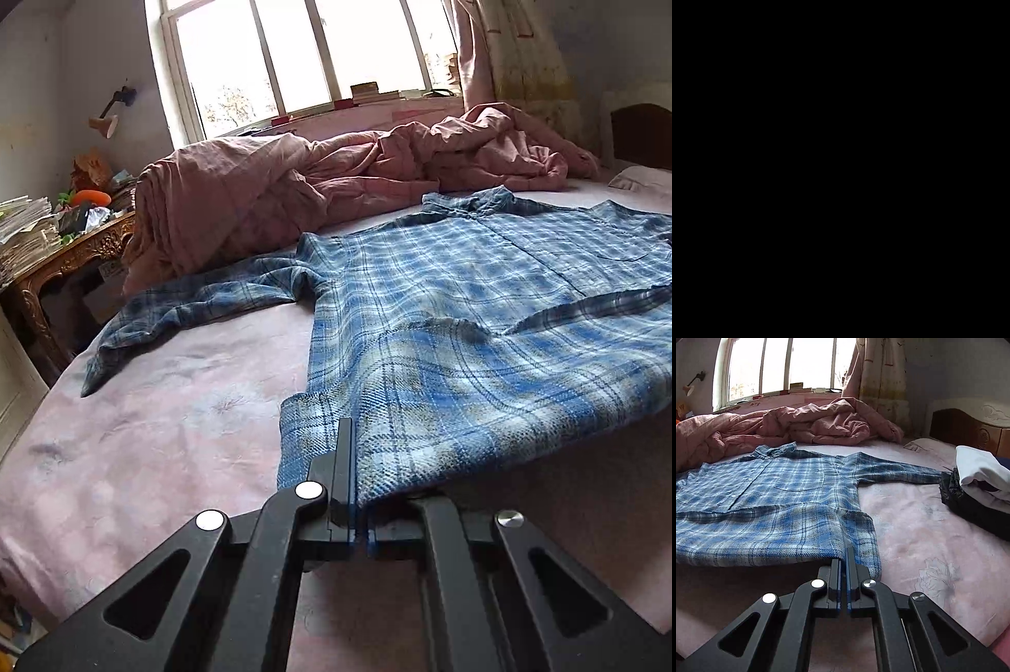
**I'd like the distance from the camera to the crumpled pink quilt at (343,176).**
27.6 inches.

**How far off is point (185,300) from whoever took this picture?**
18.2 inches.

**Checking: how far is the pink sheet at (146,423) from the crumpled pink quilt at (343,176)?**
26.7 inches.

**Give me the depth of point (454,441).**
3.7 inches.

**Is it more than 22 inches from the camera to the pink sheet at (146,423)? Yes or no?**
No.

